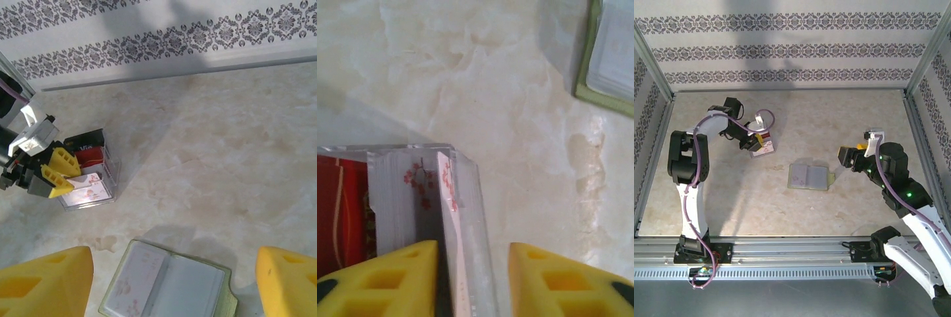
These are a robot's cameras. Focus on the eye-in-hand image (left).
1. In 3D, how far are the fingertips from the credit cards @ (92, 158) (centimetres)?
40.1 centimetres away.
